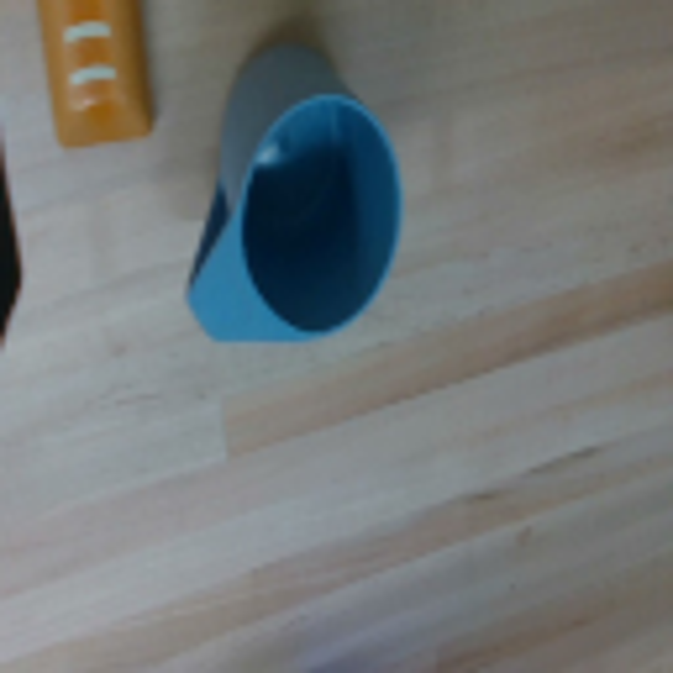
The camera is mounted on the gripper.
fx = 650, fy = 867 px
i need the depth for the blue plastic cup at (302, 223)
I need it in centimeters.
41.0 centimeters.
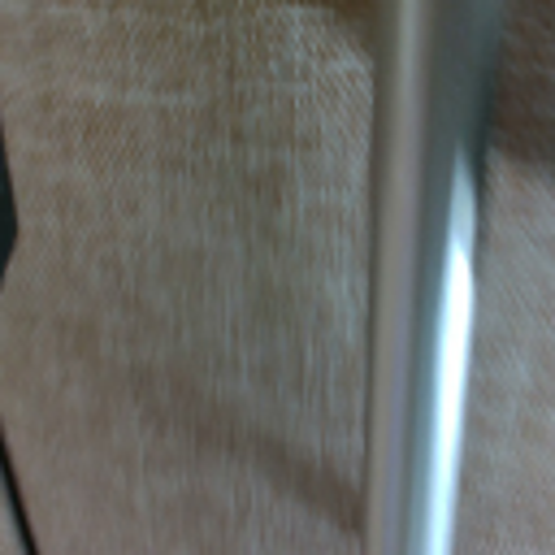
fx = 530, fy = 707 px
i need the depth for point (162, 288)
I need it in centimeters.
9.9 centimeters.
